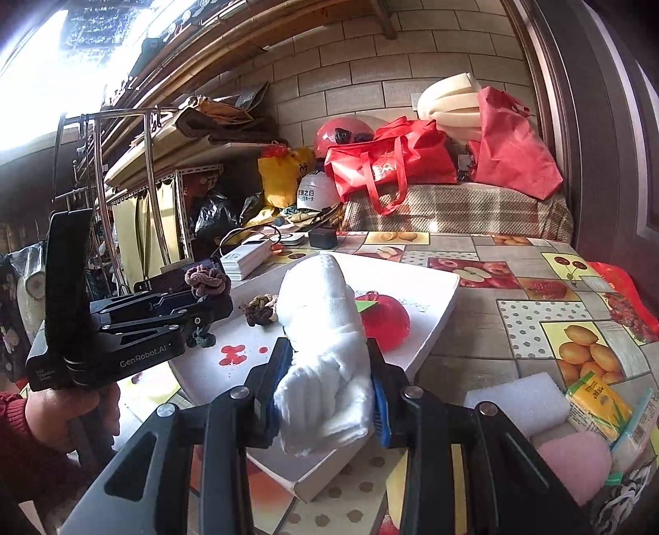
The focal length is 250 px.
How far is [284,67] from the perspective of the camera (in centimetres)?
95.5

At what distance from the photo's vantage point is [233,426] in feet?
0.197

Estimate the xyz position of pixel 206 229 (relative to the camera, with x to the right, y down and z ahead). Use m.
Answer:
(-0.533, -0.221, 1.032)

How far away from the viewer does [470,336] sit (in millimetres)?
247

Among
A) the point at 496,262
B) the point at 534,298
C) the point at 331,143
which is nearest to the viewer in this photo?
the point at 534,298

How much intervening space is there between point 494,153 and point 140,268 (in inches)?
74.40

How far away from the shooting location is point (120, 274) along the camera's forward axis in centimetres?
70.1

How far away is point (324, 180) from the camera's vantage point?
2.966ft

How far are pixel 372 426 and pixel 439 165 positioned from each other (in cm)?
75.0

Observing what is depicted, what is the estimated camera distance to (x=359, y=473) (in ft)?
0.435

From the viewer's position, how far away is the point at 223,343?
0.921 ft

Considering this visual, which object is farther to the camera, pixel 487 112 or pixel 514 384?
pixel 487 112

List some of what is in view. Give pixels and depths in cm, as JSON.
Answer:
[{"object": "white towel", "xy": [325, 329], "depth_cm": 10.9}, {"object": "white foam block", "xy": [515, 399], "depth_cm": 13.8}]

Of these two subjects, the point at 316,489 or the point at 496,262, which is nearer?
the point at 316,489

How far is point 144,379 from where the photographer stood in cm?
22.3

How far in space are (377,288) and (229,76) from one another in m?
1.560

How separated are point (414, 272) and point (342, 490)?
10.75 inches

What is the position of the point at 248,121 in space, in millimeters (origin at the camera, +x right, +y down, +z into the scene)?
(-359, -725, 963)
